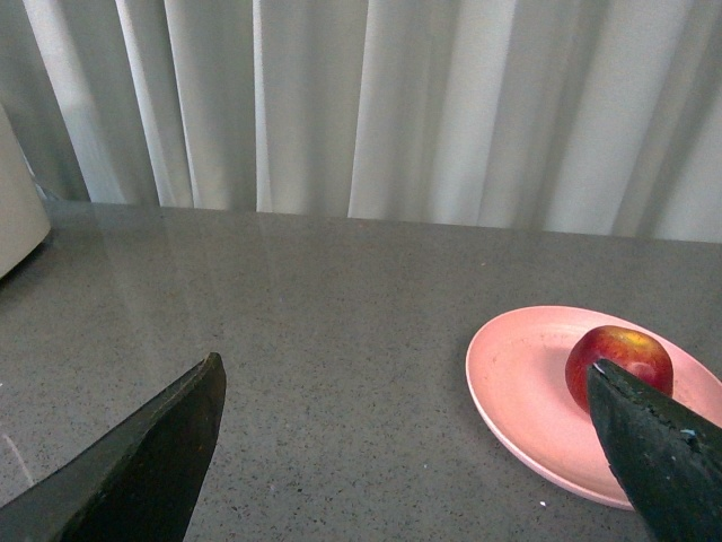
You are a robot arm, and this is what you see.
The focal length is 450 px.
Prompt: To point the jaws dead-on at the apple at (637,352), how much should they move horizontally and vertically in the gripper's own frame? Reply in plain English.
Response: You'd move 213 mm right and 161 mm down.

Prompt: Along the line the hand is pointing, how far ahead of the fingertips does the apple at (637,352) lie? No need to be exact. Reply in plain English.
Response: Close to 201 mm.

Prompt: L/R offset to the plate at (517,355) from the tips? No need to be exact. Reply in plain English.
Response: Approximately 151 mm right.

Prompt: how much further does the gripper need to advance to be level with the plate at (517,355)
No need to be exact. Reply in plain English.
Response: The plate at (517,355) is 279 mm ahead.

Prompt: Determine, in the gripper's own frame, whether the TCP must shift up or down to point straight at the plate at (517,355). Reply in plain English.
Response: You'd move down.

